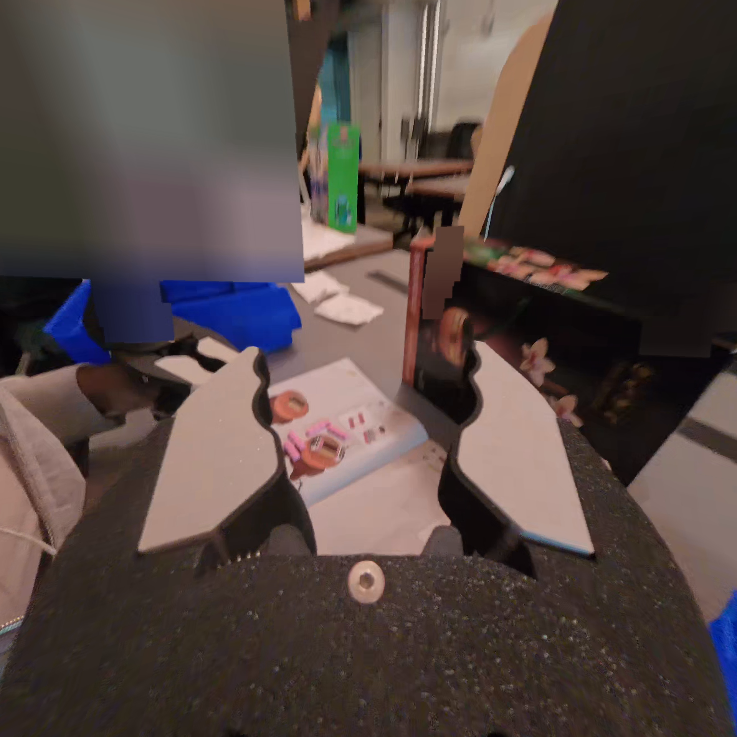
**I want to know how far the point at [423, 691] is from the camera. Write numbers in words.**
Four centimetres

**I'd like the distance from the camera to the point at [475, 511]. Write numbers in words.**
Seven centimetres

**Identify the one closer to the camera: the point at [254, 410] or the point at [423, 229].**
The point at [254, 410]

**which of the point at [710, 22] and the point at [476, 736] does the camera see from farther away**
The point at [710, 22]

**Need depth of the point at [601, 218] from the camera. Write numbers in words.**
Twenty-nine centimetres

